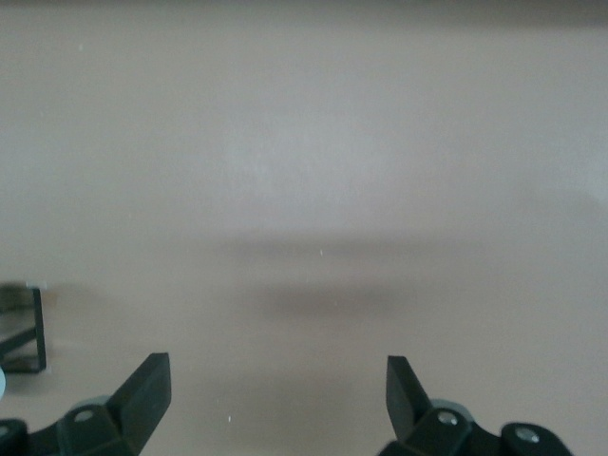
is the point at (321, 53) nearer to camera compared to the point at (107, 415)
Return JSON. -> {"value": false}
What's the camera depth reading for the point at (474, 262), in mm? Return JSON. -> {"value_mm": 546}
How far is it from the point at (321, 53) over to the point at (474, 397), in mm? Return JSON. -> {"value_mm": 566}
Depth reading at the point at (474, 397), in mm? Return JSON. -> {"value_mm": 566}
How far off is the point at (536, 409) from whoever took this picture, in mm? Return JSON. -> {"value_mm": 568}
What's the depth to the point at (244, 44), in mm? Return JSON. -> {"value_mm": 518}
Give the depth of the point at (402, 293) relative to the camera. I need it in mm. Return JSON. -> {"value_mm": 551}
